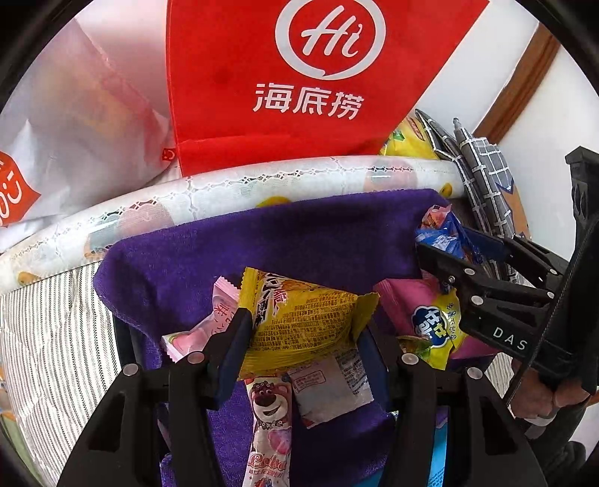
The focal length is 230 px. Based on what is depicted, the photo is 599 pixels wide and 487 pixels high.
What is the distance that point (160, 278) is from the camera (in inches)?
5.68

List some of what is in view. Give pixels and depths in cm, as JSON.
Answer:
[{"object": "purple towel", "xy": [262, 244], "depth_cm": 17.6}, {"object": "pink wrapper", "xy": [210, 322], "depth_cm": 12.5}, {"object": "yellow snack packet", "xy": [300, 318], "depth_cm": 10.7}, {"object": "white sachet", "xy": [333, 386], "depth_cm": 13.0}, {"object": "bear-print pink stick packet", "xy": [270, 420], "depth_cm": 10.8}]

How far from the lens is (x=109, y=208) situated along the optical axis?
0.389 feet

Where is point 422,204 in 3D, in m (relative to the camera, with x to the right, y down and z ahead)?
(0.136, -0.058, 0.236)

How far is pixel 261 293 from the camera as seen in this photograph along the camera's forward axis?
12.2 centimetres

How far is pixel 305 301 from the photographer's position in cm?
11.1

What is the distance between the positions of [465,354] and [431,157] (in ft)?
0.937

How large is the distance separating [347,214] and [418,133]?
233 millimetres

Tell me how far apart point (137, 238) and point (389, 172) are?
23.0 centimetres

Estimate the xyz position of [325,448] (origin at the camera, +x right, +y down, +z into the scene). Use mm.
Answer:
(16, 140, 123)

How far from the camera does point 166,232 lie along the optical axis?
5.36 inches

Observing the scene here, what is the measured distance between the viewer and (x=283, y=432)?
10.6 centimetres

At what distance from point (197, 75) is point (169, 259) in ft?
0.433

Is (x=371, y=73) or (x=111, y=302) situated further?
(x=371, y=73)

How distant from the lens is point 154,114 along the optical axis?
165mm

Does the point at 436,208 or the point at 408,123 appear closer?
the point at 436,208

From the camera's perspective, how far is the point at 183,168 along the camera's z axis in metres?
0.182

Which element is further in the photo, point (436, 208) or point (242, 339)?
point (436, 208)
